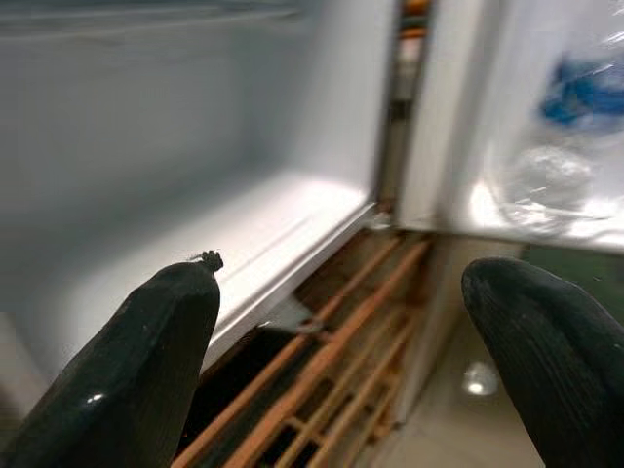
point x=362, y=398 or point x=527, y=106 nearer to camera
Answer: Point x=527, y=106.
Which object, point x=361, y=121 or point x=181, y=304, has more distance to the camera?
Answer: Point x=361, y=121.
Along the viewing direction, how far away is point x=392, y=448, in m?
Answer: 0.854 meters.
